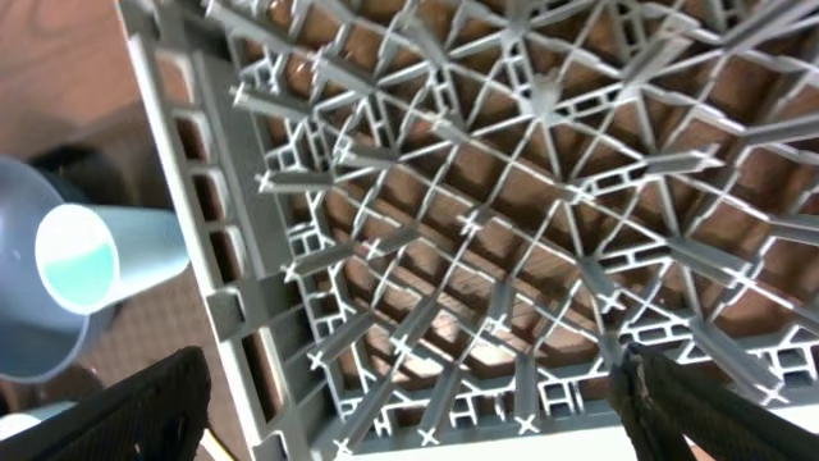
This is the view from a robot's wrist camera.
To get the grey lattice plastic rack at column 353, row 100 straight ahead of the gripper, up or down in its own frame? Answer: up
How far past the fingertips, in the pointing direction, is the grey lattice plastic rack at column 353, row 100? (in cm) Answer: 24.0 cm
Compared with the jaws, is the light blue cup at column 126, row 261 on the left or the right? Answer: left
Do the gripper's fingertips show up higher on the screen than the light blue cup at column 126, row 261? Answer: no
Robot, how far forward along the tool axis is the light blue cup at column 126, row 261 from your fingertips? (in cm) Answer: 18.0 cm
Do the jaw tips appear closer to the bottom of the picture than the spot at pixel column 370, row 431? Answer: no
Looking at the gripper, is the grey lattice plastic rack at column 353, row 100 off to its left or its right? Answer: left
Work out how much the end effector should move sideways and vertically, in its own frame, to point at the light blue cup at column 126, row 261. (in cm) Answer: 19.7 cm left; 7.0 cm down
